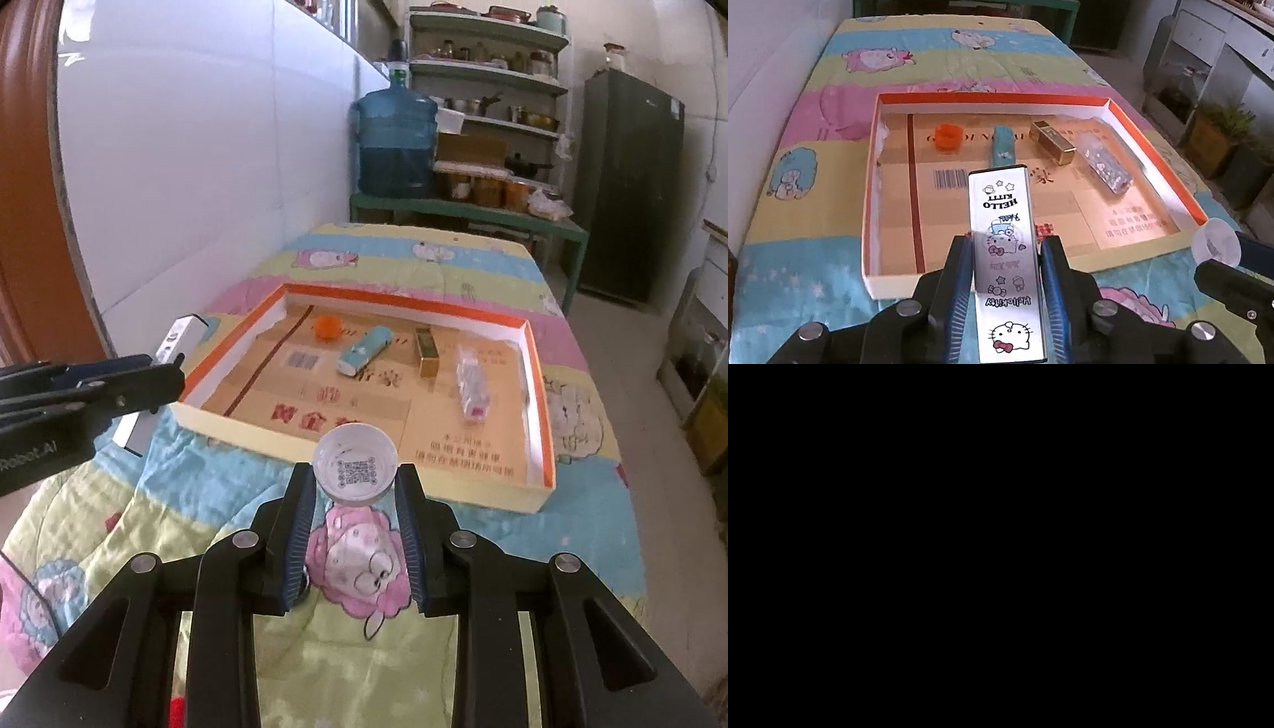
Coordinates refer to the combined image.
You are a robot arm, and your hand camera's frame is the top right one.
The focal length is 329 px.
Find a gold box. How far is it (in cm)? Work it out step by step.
Location: (1054, 142)
Endpoints: (1032, 122), (1072, 161)
Apparent size = sqrt((1072 - 1032)**2 + (161 - 122)**2) = 56 px
Actual size ~ 6.3 cm
Depth = focal length * actual size / apparent size = 329 * 6.3 / 56 = 37.0 cm
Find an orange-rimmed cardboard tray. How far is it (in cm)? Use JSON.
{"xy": [1149, 188], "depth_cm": 34.0}
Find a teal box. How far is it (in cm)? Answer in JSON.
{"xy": [1005, 147], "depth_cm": 32.8}
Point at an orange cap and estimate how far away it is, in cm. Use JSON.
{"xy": [947, 136], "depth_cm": 34.6}
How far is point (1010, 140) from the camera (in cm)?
34.1
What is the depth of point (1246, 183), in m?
1.066
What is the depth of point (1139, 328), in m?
0.069
